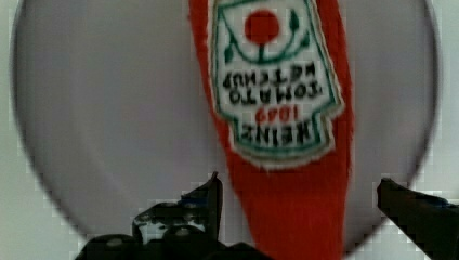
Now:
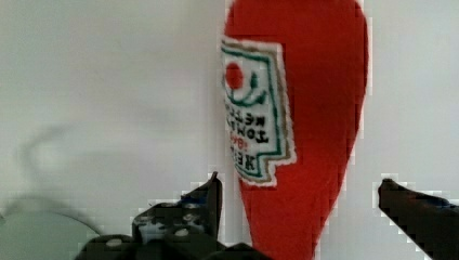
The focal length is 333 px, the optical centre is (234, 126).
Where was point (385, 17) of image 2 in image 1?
out of view
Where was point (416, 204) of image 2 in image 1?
on the gripper
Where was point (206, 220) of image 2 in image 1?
on the gripper
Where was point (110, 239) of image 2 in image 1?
on the gripper
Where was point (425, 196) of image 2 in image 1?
on the gripper
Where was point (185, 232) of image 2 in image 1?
on the gripper
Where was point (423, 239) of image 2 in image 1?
on the gripper
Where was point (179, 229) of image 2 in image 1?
on the gripper
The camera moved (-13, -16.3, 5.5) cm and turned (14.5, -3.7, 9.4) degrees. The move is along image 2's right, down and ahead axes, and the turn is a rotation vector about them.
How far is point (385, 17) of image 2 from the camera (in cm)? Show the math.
In image 1: out of view, so can't triangulate
Depth ~ 19.7 cm
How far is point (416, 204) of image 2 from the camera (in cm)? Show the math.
In image 1: it moves with the camera, so can't triangulate
Depth ~ 14.4 cm
